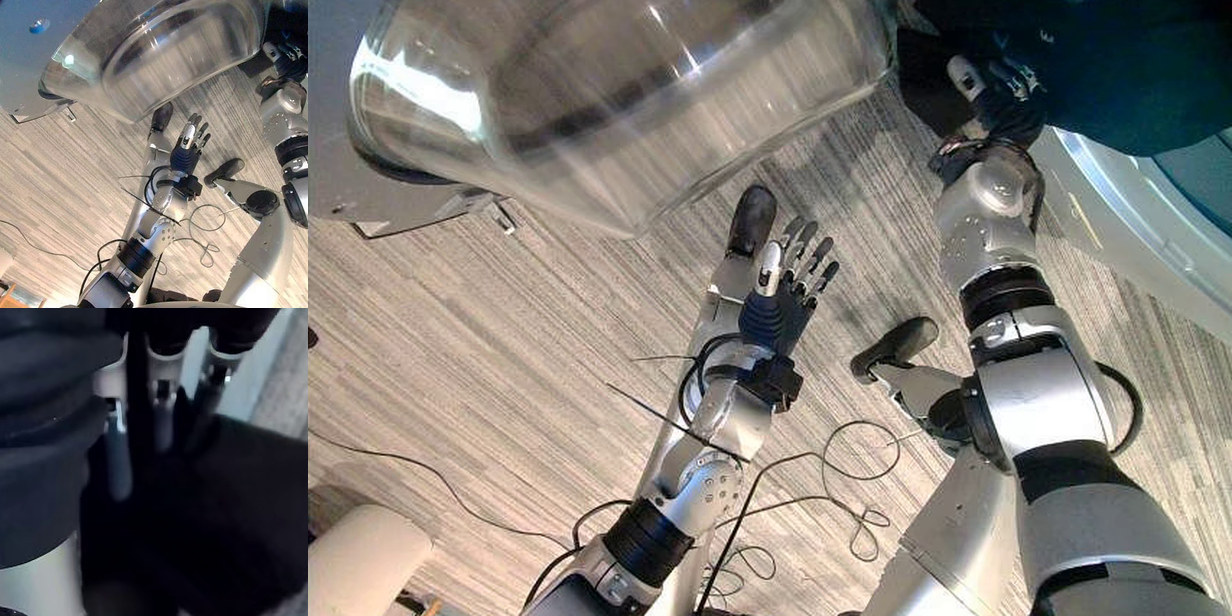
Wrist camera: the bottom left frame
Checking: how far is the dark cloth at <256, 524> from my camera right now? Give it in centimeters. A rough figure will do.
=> 17 cm
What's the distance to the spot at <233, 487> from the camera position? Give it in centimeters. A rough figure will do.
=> 17 cm
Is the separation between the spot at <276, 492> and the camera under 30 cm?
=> yes
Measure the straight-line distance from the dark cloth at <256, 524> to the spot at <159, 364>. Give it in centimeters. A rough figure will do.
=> 10 cm
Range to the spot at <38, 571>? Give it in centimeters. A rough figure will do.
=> 6 cm
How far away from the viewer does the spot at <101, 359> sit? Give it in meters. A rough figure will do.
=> 0.06 m
